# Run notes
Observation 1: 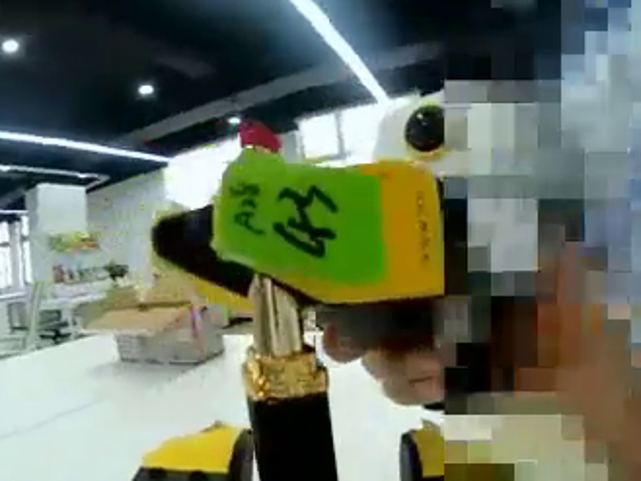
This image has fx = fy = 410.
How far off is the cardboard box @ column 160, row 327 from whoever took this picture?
0.75 m

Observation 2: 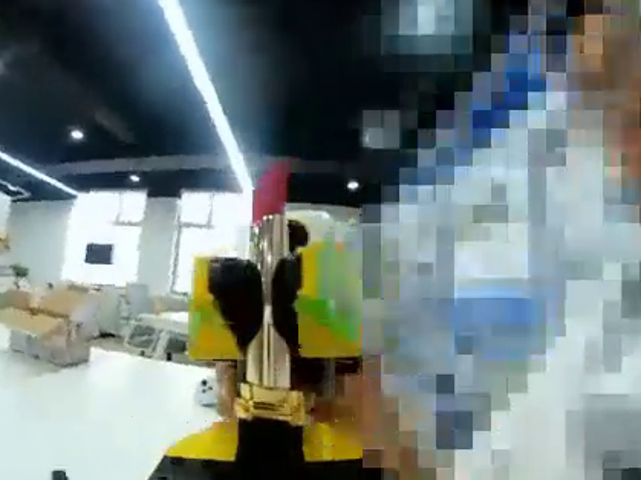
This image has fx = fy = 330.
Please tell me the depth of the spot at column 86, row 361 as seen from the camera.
0.66 m

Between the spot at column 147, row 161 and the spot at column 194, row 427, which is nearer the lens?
The spot at column 194, row 427

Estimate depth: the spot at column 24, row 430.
0.24 m

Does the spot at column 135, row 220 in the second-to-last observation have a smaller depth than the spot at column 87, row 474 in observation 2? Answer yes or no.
No

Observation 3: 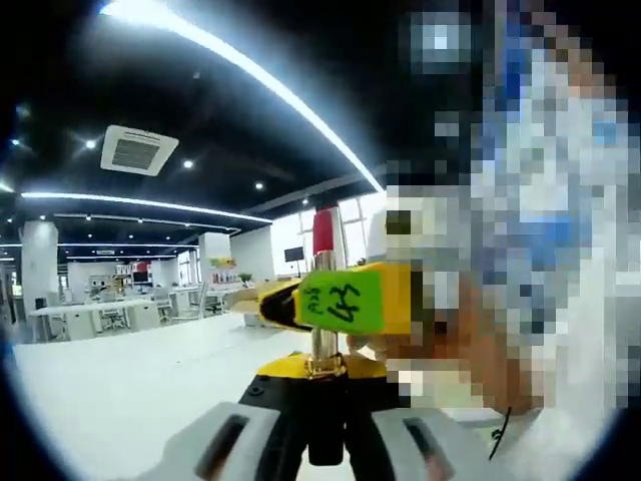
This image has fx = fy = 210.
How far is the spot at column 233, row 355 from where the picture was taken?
0.55 m

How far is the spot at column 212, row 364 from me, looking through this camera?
0.47 m

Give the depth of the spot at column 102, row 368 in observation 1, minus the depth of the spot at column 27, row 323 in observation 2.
0.28 m

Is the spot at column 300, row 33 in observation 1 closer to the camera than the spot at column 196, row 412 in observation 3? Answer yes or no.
No

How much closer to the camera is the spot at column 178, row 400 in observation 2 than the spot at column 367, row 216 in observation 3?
4.83 m

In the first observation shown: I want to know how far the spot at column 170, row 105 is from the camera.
4.42 m

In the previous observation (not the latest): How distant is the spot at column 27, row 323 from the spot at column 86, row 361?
0.21 m

